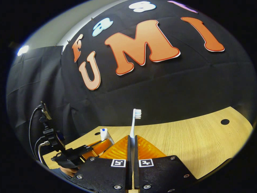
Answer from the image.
Depth to point <182, 133>, please. Report lengths in inches.

11.8 inches

The tabletop located at <194, 144> vs point <175, 141>, which is nearer the lens?

the tabletop located at <194, 144>

How far does the camera sit from point <191, 134> (inches)?

10.2 inches

Check the photo: how much farther is point <121, 61> than point <182, 137> (inches)?

6.1 inches

Taking depth into account, what's the distance between the tabletop located at <194, 144> and point <182, 137> (inches)?

3.3 inches

In this photo, does point <185, 86> lie less than 23 inches from the point the shot was taken from? Yes or no?

yes

distance from point <175, 141> to point <191, 134> (inches)?

3.2 inches

Kindly provide the distance between point <121, 61> and point <185, 86>. Report lengths in inches.

13.9 inches

